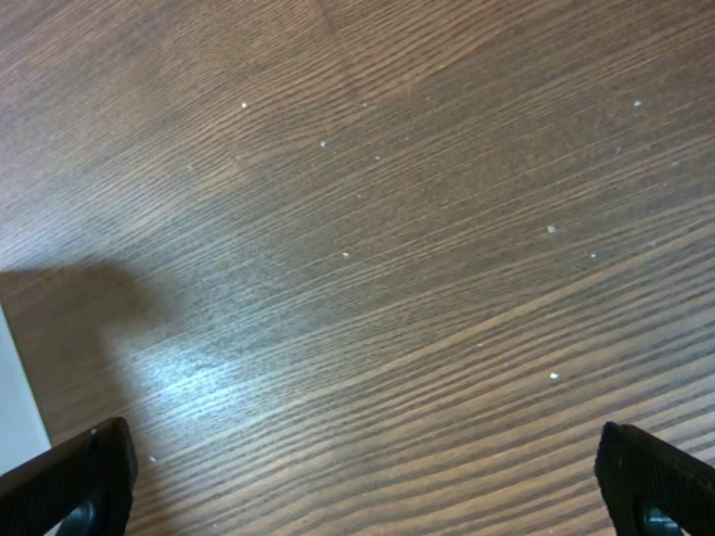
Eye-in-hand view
Need to know if the spot at 647,142 is further from the camera than the spot at 106,134. (Y/N) N
Need to know if the spot at 17,265 is further from the camera than the spot at 449,113. (Y/N) Y
Has the spot at 173,413 got more than 500 mm of space between it and the camera? (Y/N) N
From where this photo was taken, how far away is the spot at 169,57? Tell me briefly. Estimated at 276 mm.
Estimate, in the real 3D scene, the distance from the spot at 449,113 to the spot at 106,134. Tell me briefly. Roughly 198 mm in a straight line.
What's the camera depth reading for the spot at 9,405? Tell me briefly. The spot at 9,405 sits about 279 mm away.
How long would a straight line from the spot at 647,142 to the spot at 169,57 be? Tell me briefly. Close to 253 mm.
